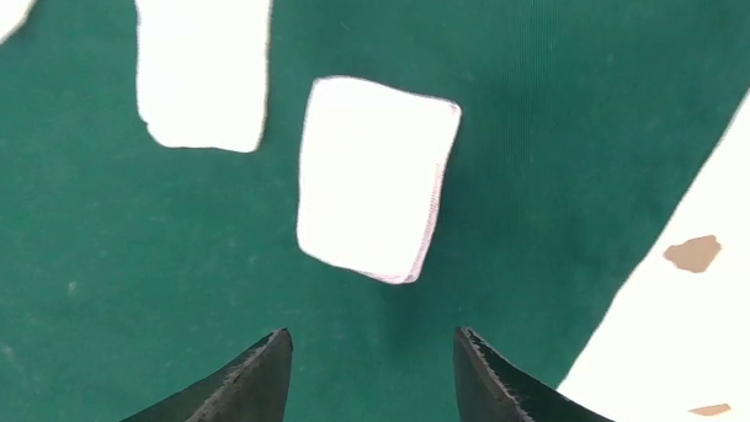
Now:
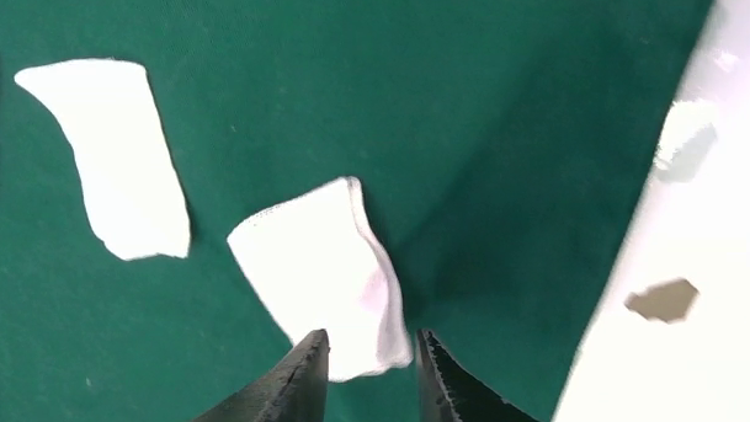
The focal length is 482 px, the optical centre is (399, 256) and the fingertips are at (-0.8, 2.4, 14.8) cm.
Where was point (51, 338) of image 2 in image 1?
[36, 231]
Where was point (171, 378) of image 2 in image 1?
[180, 289]
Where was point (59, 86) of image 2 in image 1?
out of view
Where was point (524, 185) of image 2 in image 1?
[615, 130]
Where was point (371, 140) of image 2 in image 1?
[482, 66]
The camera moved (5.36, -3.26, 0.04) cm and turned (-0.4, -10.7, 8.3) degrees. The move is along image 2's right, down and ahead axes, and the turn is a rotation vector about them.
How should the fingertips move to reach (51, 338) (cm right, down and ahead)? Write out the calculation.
Same point in image 1: (36, 231)
Lens distortion: small
With the camera's turn undone = (36, 231) rotated by (0.4, 10.7, -8.3) degrees = (161, 271)
Shift in x = 161 - 51 = 110 px
Pixels from centre = 161 - 399 = -238 px
Depth = (focal length * move right - pixels from centre * move ahead) / shift = (482 * 5.36 - (-238) * 0.04) / 110 = (2583.52 - (-9.52)) / 110 = 2593.04 / 110 = 23.6 cm
Right of the camera: about -17.4 cm
Down from the camera: about 4.1 cm
From the fingertips = (right, down, depth) - fingertips = (-17.4, 4.1, 23.6) - (-0.8, 2.4, 14.8) = (-16.6, 1.7, 8.8) cm
Would the fingertips close on that exact spot? no
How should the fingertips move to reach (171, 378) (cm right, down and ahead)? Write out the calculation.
Same point in image 1: (180, 289)
Lens distortion: small
With the camera's turn undone = (180, 289) rotated by (0.4, 10.7, -8.3) degrees = (287, 307)
Shift in x = 287 - 171 = 116 px
Pixels from centre = 287 - 399 = -112 px
Depth = (focal length * move right - pixels from centre * move ahead) / shift = (482 * 5.36 - (-112) * 0.04) / 116 = (2583.52 - (-4.48)) / 116 = 2588 / 116 = 22.3 cm
Right of the camera = (x - centre x) * depth / focal length = (171 - 399) * 22.3 / 482 = -10.5 cm
Down from the camera = (y - centre y) * depth / focal length = (378 - 256) * 22.3 / 482 = 5.6 cm
From the fingertips = (right, down, depth) - fingertips = (-10.5, 5.6, 22.3) - (-0.8, 2.4, 14.8) = (-9.7, 3.2, 7.5) cm
Would the fingertips close on that exact spot? no
